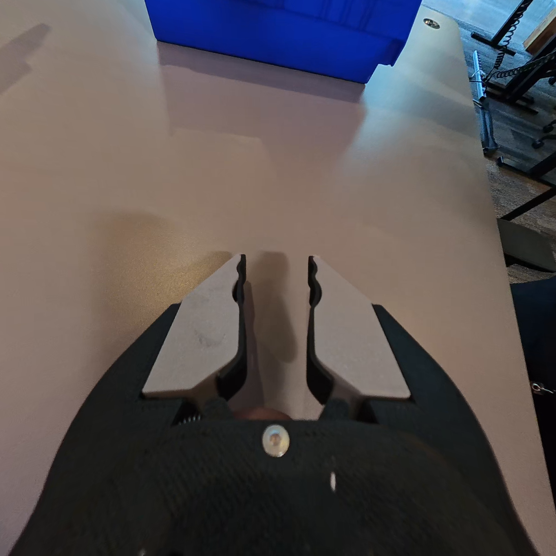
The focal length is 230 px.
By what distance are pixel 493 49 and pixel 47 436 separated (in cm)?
450.6

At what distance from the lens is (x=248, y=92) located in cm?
25.9

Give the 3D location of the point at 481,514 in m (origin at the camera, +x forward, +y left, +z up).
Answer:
(0.042, -0.036, -0.042)

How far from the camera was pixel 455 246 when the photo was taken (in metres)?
0.23

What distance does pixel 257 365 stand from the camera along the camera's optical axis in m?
0.15

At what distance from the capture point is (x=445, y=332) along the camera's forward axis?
0.19 meters

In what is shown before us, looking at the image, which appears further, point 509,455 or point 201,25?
point 201,25

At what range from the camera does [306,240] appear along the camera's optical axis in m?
0.20

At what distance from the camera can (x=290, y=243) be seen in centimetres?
19.2

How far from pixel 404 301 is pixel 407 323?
1.8 cm

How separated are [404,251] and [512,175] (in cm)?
235.3

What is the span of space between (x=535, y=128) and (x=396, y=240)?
10.425 feet

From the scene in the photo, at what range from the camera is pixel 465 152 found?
0.978 ft

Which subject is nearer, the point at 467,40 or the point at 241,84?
the point at 241,84

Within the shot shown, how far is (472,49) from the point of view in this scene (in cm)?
254.3

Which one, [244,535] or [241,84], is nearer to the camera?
[244,535]

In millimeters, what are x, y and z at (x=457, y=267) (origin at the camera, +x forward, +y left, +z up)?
(218, -167, 10)

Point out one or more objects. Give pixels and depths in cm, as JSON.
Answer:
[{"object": "blue bin", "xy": [270, 39], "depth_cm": 26.2}]
